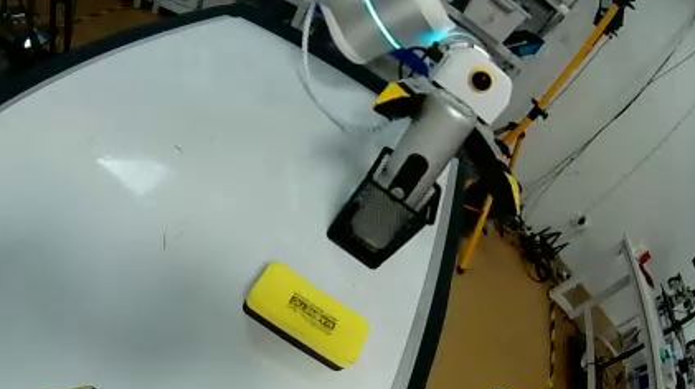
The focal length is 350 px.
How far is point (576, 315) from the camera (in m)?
1.92
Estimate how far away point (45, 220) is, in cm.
26.6
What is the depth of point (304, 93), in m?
0.55
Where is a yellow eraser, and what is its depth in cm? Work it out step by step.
Position in the image: (312, 320)
Edge pixels: (256, 283), (361, 353)
Span in pixels = √((361 - 256)² + (353 - 283)²) = 126 px
Actual span ≈ 10.9 cm
Depth = focal length · actual span / span in pixels = 350 · 10.9 / 126 = 30.3 cm
